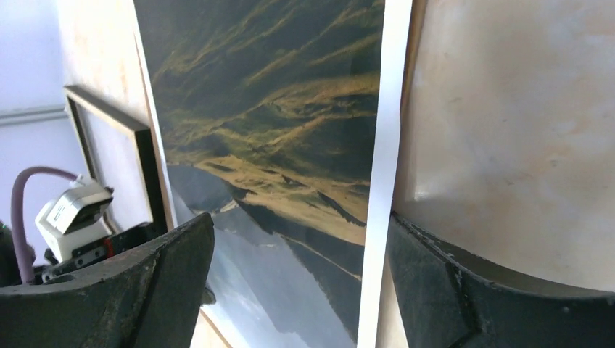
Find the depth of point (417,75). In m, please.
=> 0.121 meters
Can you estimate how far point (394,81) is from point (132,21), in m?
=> 0.311 meters
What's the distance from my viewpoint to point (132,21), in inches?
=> 12.5 inches
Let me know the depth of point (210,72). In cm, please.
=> 23.2 centimeters
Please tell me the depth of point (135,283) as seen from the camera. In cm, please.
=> 7.8 centimeters
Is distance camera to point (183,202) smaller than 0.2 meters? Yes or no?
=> no
